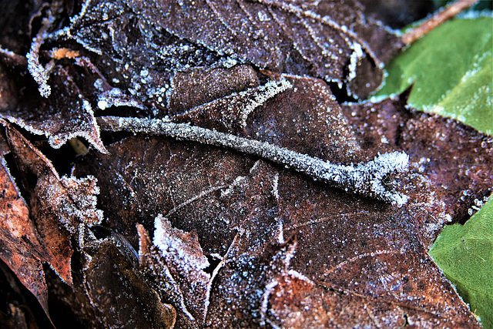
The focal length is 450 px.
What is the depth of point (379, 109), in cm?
9.3
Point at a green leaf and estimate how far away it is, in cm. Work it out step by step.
Location: (450, 72)
Endpoints: (385, 82), (491, 66)
Apparent size = sqrt((491 - 385)^2 + (82 - 66)^2) = 107 px
Physical size: about 2.4 cm
Distance = focal length * physical size / apparent size = 450 * 2.4 / 107 = 10.1 cm
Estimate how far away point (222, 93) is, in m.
0.09
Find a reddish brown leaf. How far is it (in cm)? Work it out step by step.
Location: (53, 202)
Endpoints: (8, 125), (70, 283)
Apparent size = sqrt((70 - 8)^2 + (283 - 125)^2) = 170 px
Physical size: about 3.2 cm
Distance = focal length * physical size / apparent size = 450 * 3.2 / 170 = 8.5 cm
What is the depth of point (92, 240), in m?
0.08
